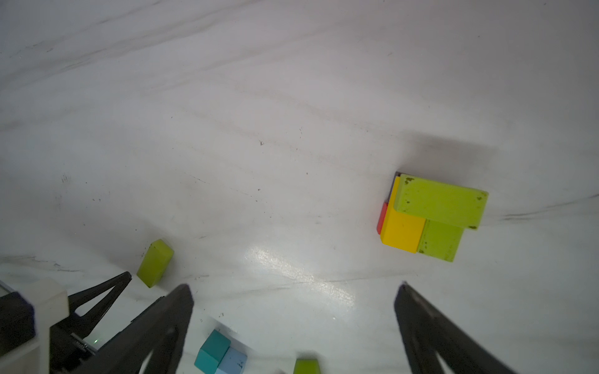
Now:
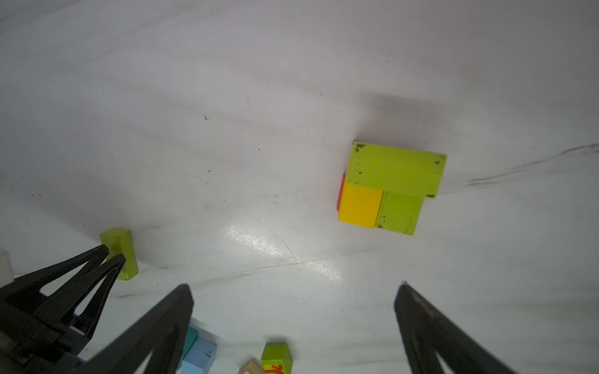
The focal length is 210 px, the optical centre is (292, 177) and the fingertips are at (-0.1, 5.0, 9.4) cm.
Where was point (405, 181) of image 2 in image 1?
[449, 212]
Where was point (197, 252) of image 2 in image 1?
[239, 263]
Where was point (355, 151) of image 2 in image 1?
[404, 184]
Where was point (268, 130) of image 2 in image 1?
[317, 157]
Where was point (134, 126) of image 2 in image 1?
[195, 146]
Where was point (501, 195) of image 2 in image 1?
[536, 231]
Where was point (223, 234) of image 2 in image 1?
[266, 247]
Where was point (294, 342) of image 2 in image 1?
[326, 359]
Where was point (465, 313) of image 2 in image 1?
[498, 342]
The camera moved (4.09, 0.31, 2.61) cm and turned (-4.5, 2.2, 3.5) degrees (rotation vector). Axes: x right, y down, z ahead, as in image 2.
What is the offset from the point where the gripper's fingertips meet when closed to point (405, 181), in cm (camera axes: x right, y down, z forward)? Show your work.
Match in image 1: (449, 212)
Lens distortion: small
Corrected for the turn = (449, 212) rotated by (4.5, -2.2, -3.5) degrees = (437, 185)
Disparity in x = 437 - 405 = 32 px
Pixels from centre = 437 - 292 = 145 px
Depth = (focal length · move right - pixels from centre · move ahead) / disparity = (210 · 4.09 - 145 · 2.61) / 32 = (858.9 - 378.45) / 32 = 480.45 / 32 = 15.0 cm
Right of the camera = (x - centre x) · depth / focal length = (405 - 292) · 15.0 / 210 = 8.1 cm
Down from the camera = (y - centre y) · depth / focal length = (181 - 177) · 15.0 / 210 = 0.3 cm
From the fingertips = (right, down, depth) - fingertips = (8.1, 0.3, 15.0) - (-0.1, 5.0, 9.4) = (8.2, -4.7, 5.6) cm
If I closed now, would that point be between the fingertips? no
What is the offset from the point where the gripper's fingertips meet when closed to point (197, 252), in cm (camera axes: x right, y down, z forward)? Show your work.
Match in image 1: (239, 263)
Lens distortion: small
Corrected for the turn = (239, 263) rotated by (4.5, -2.2, -3.5) degrees = (237, 248)
Disparity in x = 237 - 197 = 40 px
Pixels from centre = 237 - 292 = -55 px
Depth = (focal length · move right - pixels from centre · move ahead) / disparity = (210 · 4.09 - (-55) · 2.61) / 40 = (858.9 - (-143.55)) / 40 = 1002.45 / 40 = 25.1 cm
Right of the camera ≈ -11.3 cm
Down from the camera ≈ 8.4 cm
From the fingertips = (right, down, depth) - fingertips = (-11.3, 8.4, 25.1) - (-0.1, 5.0, 9.4) = (-11.2, 3.4, 15.7) cm
If I closed now, would that point be between the fingertips? no
